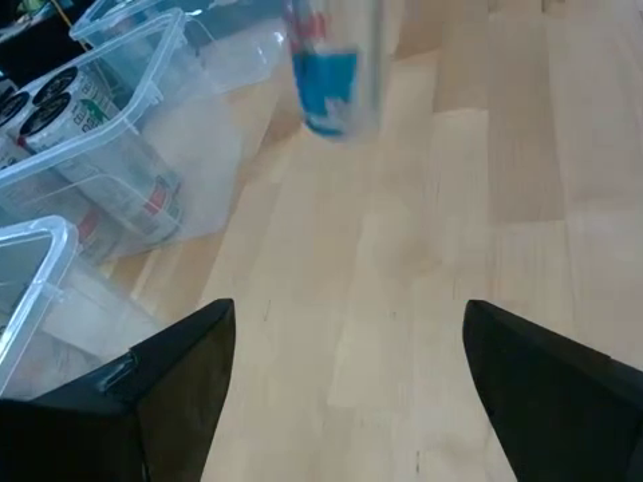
How much more distant from the viewpoint is pixel (129, 168) than pixel (642, 383)? In millimeters, please.
291 millimeters
How much is the distance from pixel (615, 54) to pixel (419, 162)? In millimeters, please.
171 millimeters
camera to pixel (551, 67) distance pls
In millimeters, please.
375 millimeters
